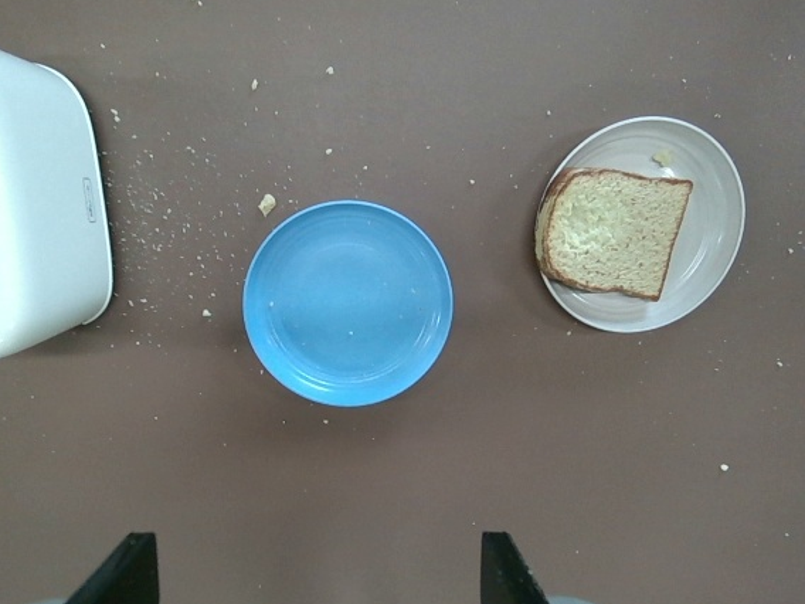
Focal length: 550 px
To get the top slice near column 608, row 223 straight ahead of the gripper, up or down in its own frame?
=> up
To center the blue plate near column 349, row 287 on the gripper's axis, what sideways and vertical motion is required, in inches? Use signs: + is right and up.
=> [0.1, 3.0]
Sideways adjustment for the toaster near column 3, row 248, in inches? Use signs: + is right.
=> -8.9
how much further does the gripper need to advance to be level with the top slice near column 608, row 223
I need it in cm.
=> 34.3
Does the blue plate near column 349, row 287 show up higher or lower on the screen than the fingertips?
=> Higher
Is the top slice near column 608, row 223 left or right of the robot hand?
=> right
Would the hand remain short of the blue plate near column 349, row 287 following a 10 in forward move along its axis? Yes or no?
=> Yes
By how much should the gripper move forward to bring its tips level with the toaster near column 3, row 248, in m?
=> 0.208
